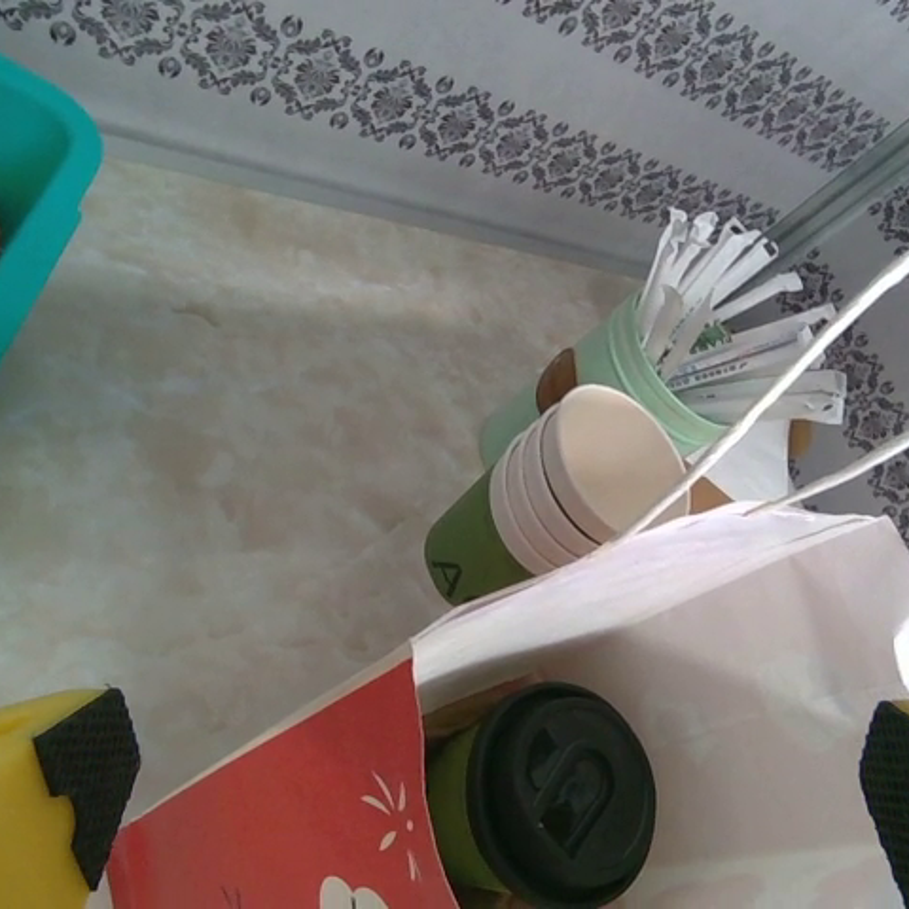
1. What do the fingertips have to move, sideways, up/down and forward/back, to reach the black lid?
In the end effector's own frame, reaching the black lid takes a move of 1.0 inches to the right, 6.9 inches down and 5.4 inches forward.
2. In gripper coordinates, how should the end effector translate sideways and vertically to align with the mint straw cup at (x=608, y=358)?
In gripper coordinates, pointing the fingers straight at the mint straw cup at (x=608, y=358) calls for a shift of 2.6 inches to the right and 2.7 inches down.
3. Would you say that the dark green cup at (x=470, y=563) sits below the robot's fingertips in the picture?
No.
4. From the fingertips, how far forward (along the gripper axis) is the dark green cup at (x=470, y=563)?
Depth-wise, along the approach, the dark green cup at (x=470, y=563) lies in front of the fingers by 10.8 inches.
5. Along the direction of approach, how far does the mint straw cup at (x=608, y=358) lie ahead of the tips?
For the fingertips to be even with the mint straw cup at (x=608, y=358), the arm must advance 14.0 inches.
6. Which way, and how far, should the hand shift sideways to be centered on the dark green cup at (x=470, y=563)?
Taken left-right from the claw, the dark green cup at (x=470, y=563) is located 0.6 inches to the left.
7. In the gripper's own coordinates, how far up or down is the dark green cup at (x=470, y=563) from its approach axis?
In the gripper's frame, the vertical correction needed to align with the dark green cup at (x=470, y=563) is 6.2 inches down.
